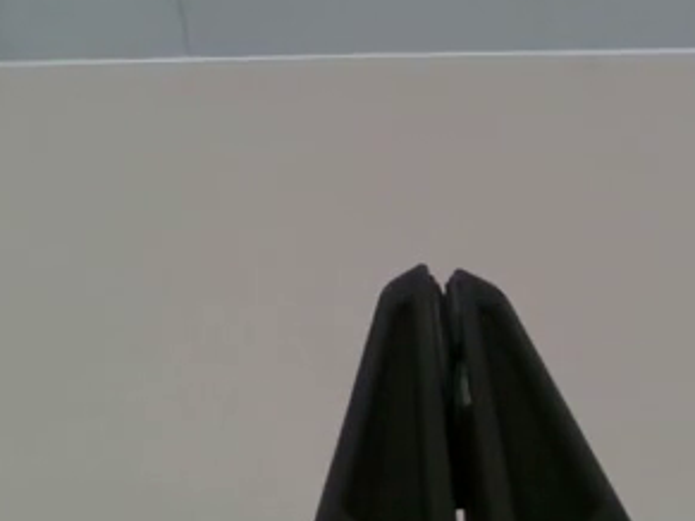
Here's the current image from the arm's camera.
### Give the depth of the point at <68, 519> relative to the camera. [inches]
The depth is 12.8 in.

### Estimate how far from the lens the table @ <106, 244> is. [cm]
About 46.6 cm from the camera.

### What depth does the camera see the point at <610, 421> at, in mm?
345 mm, roughly.

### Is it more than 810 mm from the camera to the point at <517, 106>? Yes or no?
No.

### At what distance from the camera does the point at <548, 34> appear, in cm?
It's 73.4 cm away.

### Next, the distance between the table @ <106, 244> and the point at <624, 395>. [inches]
About 11.8 in apart.

